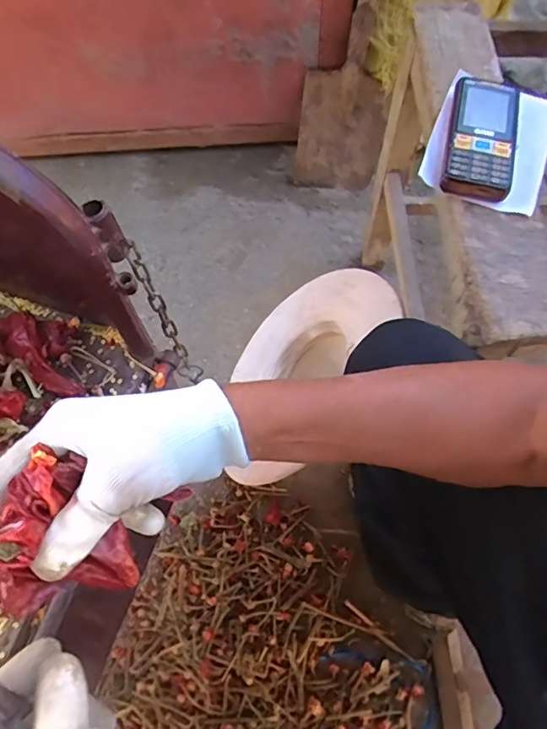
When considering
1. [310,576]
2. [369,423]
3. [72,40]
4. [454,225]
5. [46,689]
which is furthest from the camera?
[72,40]

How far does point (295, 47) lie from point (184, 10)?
182 mm

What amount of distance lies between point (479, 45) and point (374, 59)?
1.259 ft

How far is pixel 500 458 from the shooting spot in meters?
0.337

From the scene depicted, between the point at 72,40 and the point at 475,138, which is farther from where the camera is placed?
the point at 72,40

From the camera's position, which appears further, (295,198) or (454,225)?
(295,198)

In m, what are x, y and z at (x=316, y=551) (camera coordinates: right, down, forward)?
(0.062, 0.265, 0.748)

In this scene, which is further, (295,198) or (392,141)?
(295,198)

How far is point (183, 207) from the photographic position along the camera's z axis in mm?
1007

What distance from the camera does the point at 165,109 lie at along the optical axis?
96.5cm

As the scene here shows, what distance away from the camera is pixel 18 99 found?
36.98 inches

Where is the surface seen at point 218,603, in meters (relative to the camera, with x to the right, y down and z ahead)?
(-0.073, 0.316, 0.697)

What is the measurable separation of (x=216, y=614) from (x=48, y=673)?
473mm

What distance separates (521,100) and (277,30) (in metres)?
0.502

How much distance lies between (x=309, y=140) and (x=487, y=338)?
0.691 metres

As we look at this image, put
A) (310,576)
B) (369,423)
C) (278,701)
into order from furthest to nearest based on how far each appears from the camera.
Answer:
1. (310,576)
2. (278,701)
3. (369,423)

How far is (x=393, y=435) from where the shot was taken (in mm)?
326

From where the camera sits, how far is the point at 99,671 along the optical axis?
2.213 ft

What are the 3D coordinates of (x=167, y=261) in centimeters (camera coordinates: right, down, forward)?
(-18.9, -18.4, 94.1)

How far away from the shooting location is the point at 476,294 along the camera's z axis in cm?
42.5

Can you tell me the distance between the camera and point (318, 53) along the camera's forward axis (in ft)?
2.865

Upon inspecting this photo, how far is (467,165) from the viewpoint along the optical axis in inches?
17.55

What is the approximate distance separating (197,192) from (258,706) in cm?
85.5
